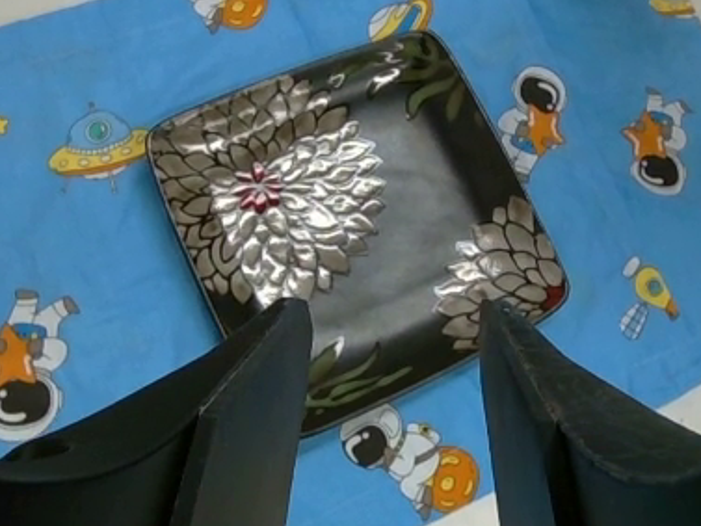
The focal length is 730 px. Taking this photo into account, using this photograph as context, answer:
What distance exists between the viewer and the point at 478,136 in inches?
17.15

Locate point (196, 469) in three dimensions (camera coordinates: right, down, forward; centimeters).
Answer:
(-1.6, 2.2, 8.0)

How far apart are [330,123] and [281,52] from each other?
0.058 meters

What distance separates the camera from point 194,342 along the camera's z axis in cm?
41.2

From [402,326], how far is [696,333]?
0.632 feet

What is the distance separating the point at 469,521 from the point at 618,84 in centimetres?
29.6

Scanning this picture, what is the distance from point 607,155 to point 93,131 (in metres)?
0.316

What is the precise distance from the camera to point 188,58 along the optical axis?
0.442 metres

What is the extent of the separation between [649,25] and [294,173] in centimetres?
27.3

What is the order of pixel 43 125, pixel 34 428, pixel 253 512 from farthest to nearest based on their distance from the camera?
pixel 43 125 → pixel 34 428 → pixel 253 512

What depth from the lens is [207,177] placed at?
0.418 m

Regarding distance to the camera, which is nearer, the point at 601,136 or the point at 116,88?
the point at 116,88

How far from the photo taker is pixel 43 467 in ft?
0.223

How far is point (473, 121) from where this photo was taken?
43.6cm

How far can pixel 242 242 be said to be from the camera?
41.6cm

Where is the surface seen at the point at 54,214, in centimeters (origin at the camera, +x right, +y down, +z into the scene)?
(-16.3, -2.7, 41.7)

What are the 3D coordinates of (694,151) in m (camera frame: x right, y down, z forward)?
(0.233, -0.075, 0.470)

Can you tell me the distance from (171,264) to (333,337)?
0.099 meters

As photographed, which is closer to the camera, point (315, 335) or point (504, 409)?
point (504, 409)

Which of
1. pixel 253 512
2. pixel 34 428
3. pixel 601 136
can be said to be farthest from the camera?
pixel 601 136

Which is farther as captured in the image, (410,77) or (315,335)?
(410,77)

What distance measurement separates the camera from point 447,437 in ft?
1.373

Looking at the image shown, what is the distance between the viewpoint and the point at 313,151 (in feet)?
1.416
